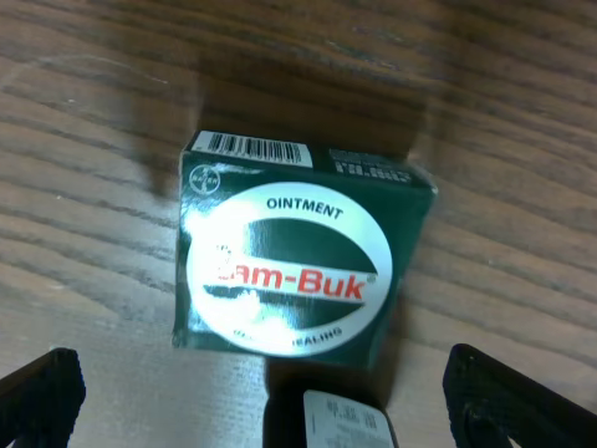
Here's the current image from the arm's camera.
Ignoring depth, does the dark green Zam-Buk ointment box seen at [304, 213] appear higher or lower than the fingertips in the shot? Higher
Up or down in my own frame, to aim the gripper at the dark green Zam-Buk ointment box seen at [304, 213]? Up
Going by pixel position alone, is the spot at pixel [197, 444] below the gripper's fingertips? Yes
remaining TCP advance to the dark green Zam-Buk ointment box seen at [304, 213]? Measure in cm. 2.0 centimetres
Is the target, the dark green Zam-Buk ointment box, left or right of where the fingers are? Right
